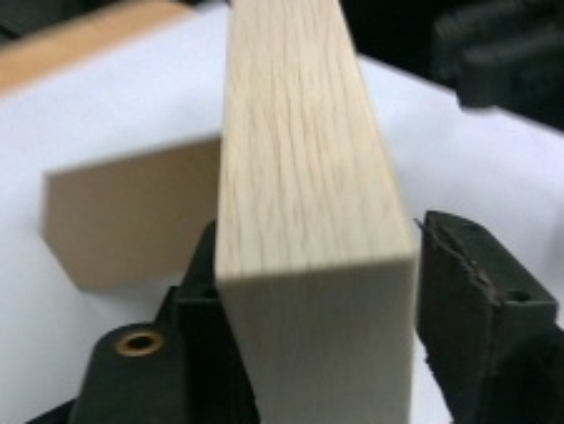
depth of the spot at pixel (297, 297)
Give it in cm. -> approx. 5.7 centimetres
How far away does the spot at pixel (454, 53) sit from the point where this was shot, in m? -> approx. 0.231 metres
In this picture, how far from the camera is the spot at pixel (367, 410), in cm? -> approx. 7.5 centimetres
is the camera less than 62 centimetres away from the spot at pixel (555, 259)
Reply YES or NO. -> YES
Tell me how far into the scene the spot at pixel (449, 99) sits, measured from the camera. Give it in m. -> approx. 0.522 metres
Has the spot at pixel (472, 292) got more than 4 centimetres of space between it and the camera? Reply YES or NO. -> YES
